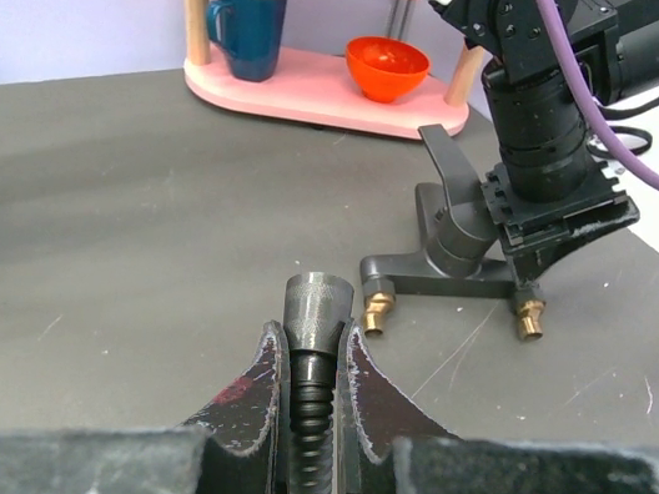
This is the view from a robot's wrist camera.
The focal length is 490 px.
The distance between the lens and point (x=376, y=308) is 42 centimeters.
Point (x=14, y=344) sits 36 centimeters from the camera.
Ranking point (x=33, y=201) and point (x=242, y=174) by depth, the farther comes out as point (x=242, y=174).
Point (x=104, y=347) lies at roughly 37 centimeters from the camera.
The distance separating point (x=583, y=469) and point (x=33, y=201) is roughly 54 centimeters.
